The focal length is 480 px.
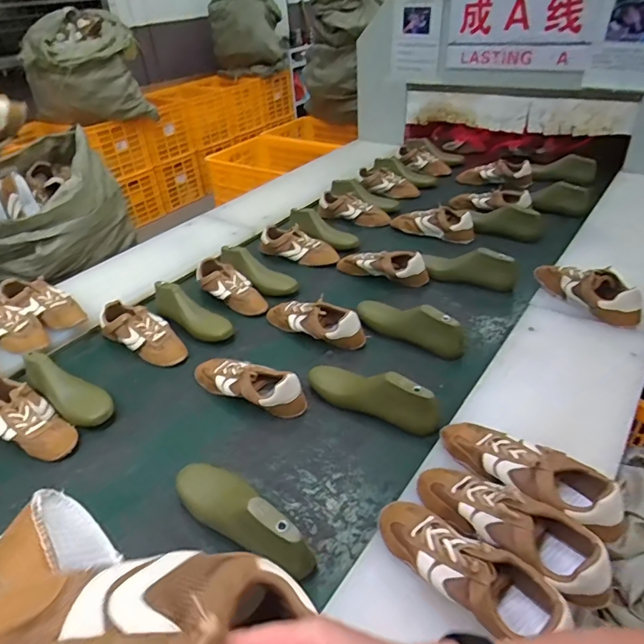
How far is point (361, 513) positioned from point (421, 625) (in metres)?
0.187

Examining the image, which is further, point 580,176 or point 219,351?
point 580,176

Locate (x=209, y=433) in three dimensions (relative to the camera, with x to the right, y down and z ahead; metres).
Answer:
(-0.212, 0.209, 0.899)

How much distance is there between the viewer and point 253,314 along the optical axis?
1202mm

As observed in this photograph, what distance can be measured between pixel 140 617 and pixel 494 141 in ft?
7.644

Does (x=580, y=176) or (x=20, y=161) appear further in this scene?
(x=580, y=176)

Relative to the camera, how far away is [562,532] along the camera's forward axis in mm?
613

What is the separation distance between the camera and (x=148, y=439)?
0.896 m

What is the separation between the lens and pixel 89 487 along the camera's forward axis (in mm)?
806

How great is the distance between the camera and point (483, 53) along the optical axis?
1818mm

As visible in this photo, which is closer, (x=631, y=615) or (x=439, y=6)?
(x=631, y=615)

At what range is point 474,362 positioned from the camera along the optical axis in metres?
1.075

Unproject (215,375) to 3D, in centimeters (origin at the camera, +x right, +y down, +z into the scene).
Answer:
(-21.3, 10.7, 95.7)

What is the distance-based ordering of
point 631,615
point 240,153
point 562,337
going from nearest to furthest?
1. point 631,615
2. point 562,337
3. point 240,153

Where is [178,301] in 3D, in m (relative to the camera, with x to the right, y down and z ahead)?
(-0.346, -0.050, 1.154)

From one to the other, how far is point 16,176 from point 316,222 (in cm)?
100.7

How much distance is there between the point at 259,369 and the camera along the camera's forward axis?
92.5cm

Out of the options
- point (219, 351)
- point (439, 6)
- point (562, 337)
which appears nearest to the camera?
point (562, 337)

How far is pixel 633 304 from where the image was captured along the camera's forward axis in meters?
0.984

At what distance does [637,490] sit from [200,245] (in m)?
1.252

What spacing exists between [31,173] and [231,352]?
3.615 feet

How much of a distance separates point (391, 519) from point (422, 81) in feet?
6.432

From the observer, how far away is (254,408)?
92.5cm
